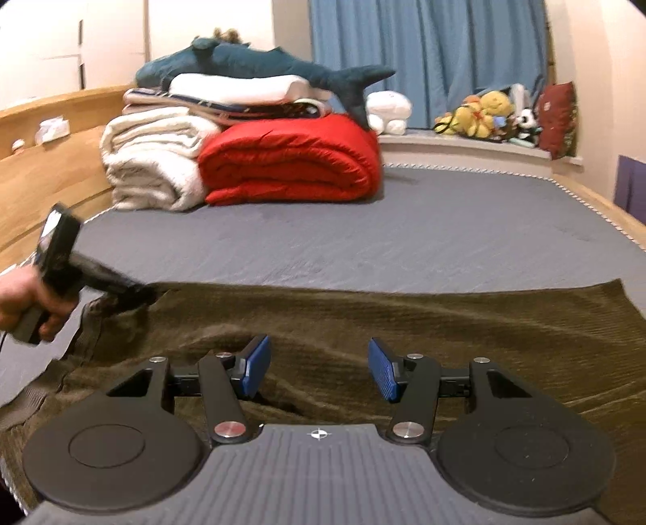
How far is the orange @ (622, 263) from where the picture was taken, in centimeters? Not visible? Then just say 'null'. null
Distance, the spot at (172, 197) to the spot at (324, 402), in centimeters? Approximately 101.2 cm
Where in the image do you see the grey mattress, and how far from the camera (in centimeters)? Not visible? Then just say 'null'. (323, 238), 69.0 cm
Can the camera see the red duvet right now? Yes
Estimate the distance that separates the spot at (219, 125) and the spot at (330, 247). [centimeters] Approximately 71.2 cm
